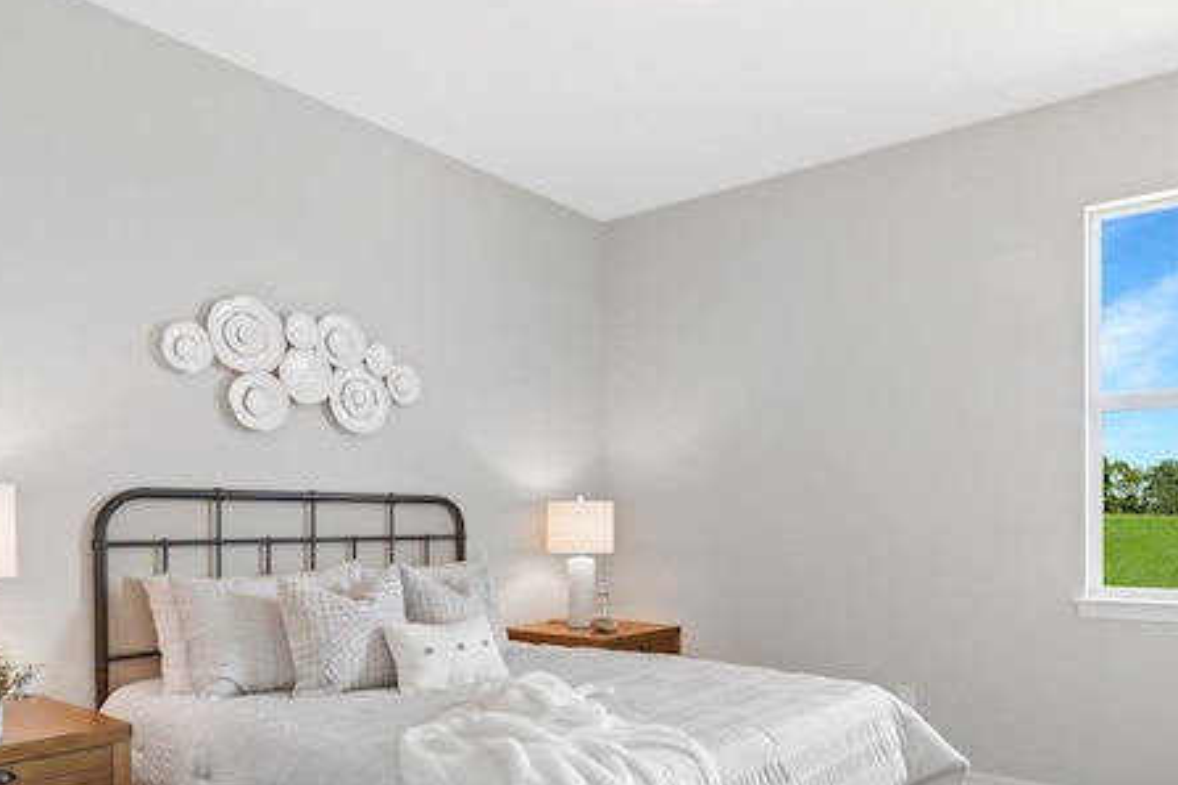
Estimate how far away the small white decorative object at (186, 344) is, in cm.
314.6
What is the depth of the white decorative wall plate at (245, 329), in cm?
329.7
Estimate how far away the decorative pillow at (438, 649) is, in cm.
292.6
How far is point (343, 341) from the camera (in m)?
3.611
